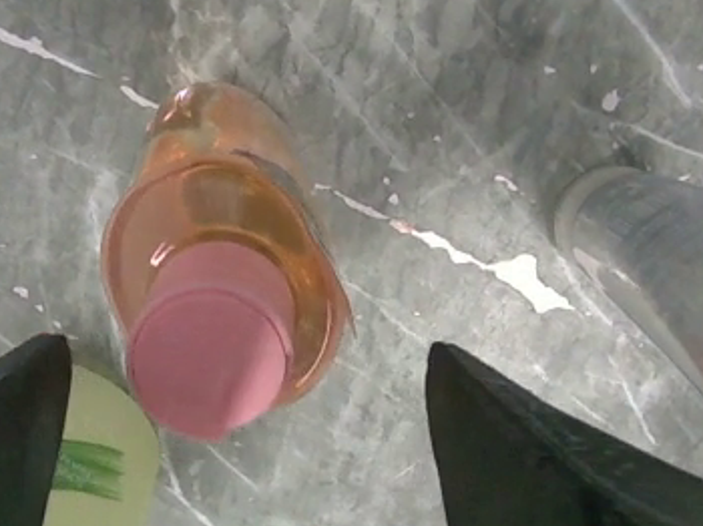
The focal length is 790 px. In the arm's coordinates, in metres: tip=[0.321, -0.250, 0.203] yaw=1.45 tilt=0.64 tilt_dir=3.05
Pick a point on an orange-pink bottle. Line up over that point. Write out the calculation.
Orange-pink bottle: at (225, 296)
Where the gripper would land: (259, 355)
Offset right in the picture ≈ -0.006 m
Offset up in the picture ≈ 0.015 m
Picture right, in the arm's axes = (cos(yaw), sin(yaw)) = (cos(1.45), sin(1.45)) = (0.121, 0.993)
Picture up, in the arm's axes = (-sin(yaw), cos(yaw)) = (-0.993, 0.121)
Move = offset right × picture right + offset up × picture up = -0.006 × (0.121, 0.993) + 0.015 × (-0.993, 0.121) = (-0.016, -0.004) m
Target = tip + move = (0.321, -0.250) + (-0.016, -0.004) = (0.305, -0.254) m
Distance to move = √((-0.016)² + (-0.004)²) = 0.016 m
Lined up before moving (within 0.02 m)? 0.016 < 0.02, so yes
